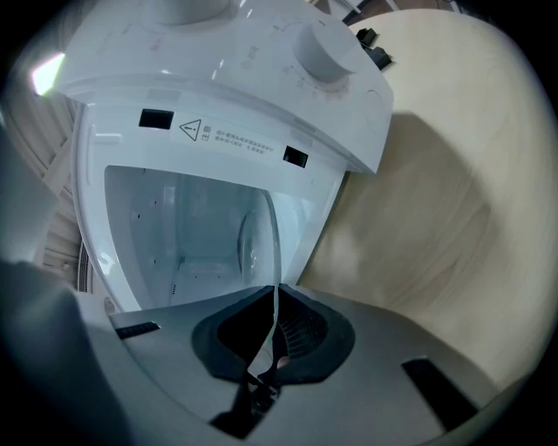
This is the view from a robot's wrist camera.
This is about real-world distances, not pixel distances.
Euclidean the point at (x=230, y=202)–the point at (x=296, y=260):
0.256 metres.
the point at (x=219, y=154) depth (from camera):
0.077 metres.
estimated depth of the point at (x=207, y=293):
0.290 metres.
the point at (x=292, y=258) depth from viewpoint:
0.157 metres.
foreground pick, the point at (x=296, y=260) vs the point at (x=228, y=150):
The point at (x=228, y=150).
the point at (x=300, y=118) depth from viewpoint:
0.065 metres.
